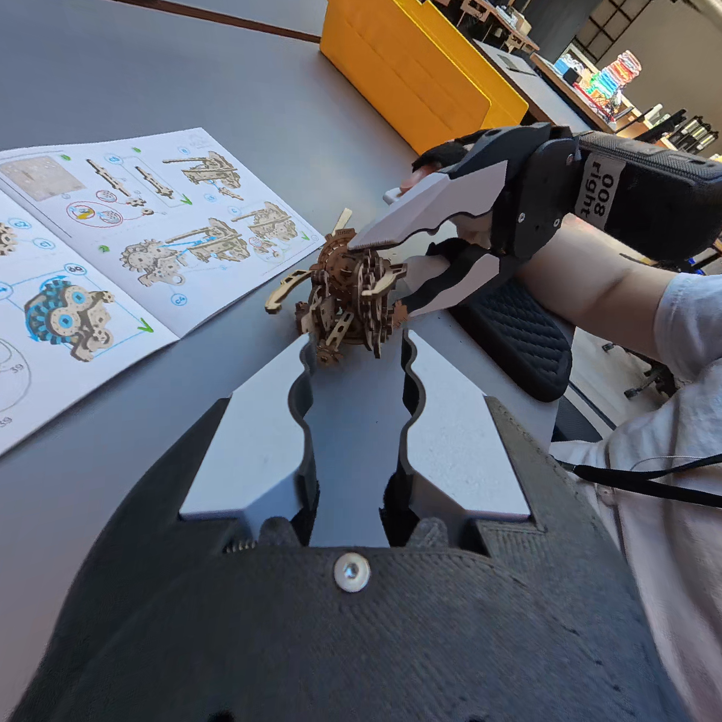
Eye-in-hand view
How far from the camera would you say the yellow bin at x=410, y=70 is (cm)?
approx. 39.7 centimetres
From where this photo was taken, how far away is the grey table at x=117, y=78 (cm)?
approx. 23.8 centimetres
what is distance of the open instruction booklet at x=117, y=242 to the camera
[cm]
approx. 17.6 centimetres
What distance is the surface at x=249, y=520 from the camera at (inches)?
approx. 2.5 inches
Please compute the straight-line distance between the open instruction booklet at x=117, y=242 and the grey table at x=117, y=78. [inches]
approx. 6.8 inches
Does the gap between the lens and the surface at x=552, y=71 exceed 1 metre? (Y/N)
Y
